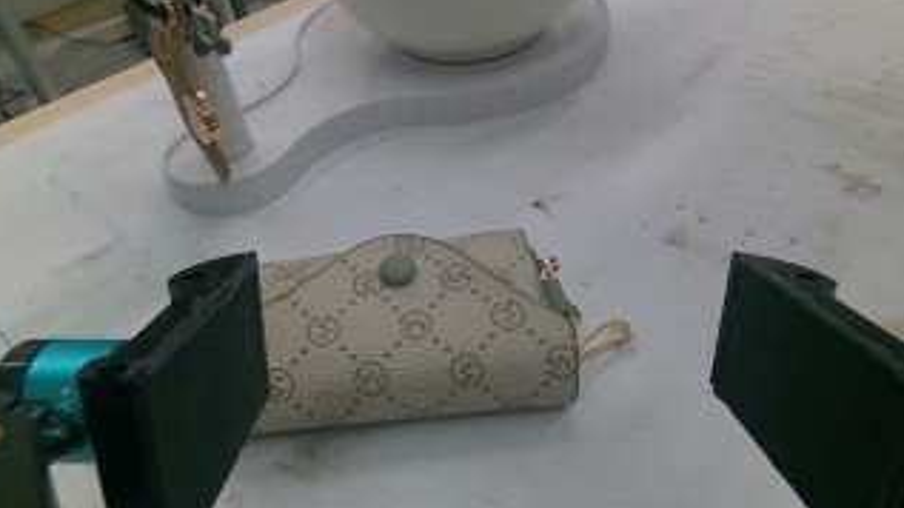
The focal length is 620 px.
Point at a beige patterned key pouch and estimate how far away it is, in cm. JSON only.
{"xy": [420, 326], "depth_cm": 16.3}
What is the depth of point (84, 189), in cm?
27.9
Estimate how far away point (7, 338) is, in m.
0.216
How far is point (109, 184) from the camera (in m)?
0.279
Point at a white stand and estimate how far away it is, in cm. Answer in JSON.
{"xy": [363, 89], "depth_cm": 29.0}
